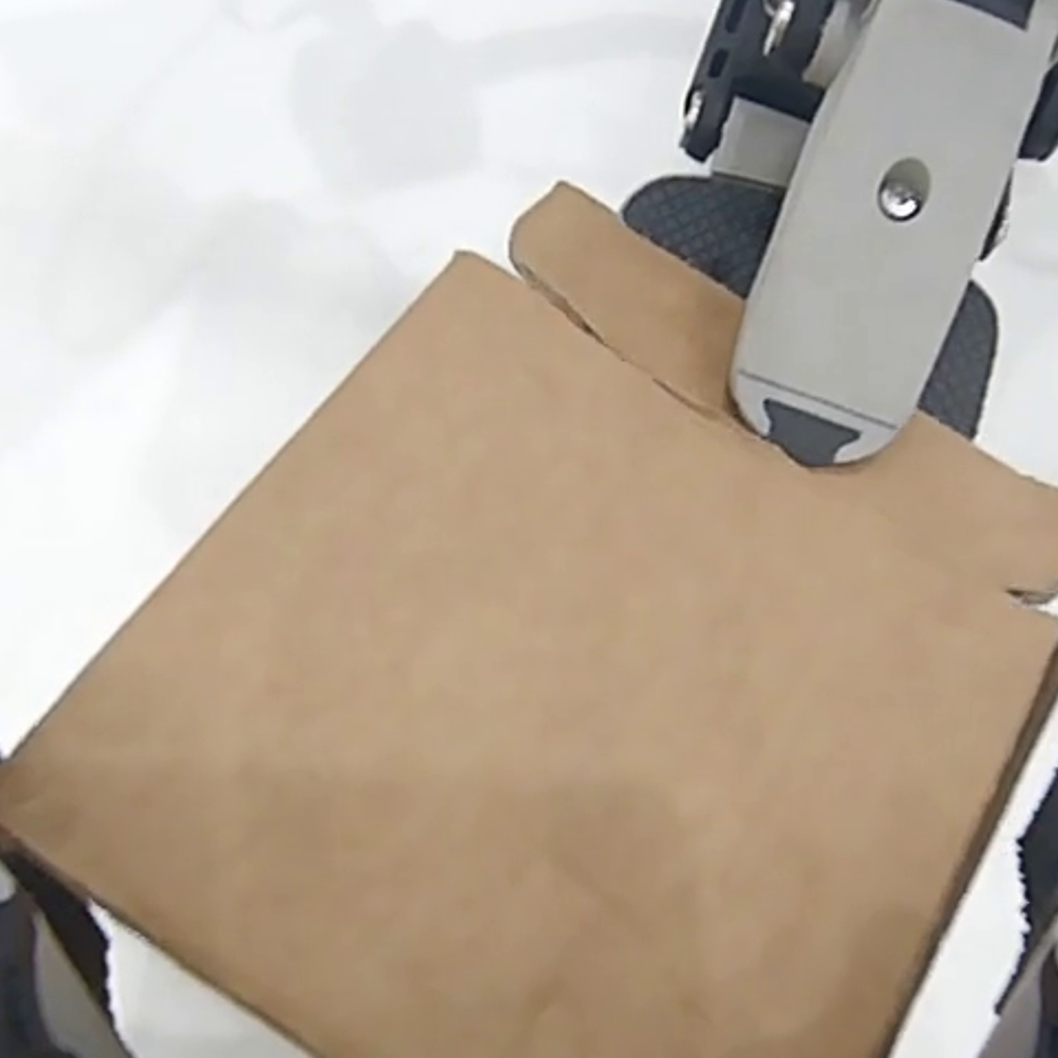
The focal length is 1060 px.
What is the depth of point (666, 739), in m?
0.099
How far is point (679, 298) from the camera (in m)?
0.130
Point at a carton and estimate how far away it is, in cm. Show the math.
Pixel: (534, 787)
Edges: (256, 477), (937, 942)
Size in the image = sqrt((937 - 256)^2 + (942 - 477)^2) = 825 px
Real size ≈ 7.9 cm
Depth = focal length * real size / size in the image = 1060 * 7.9 / 825 = 10.2 cm
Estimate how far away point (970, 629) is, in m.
0.112
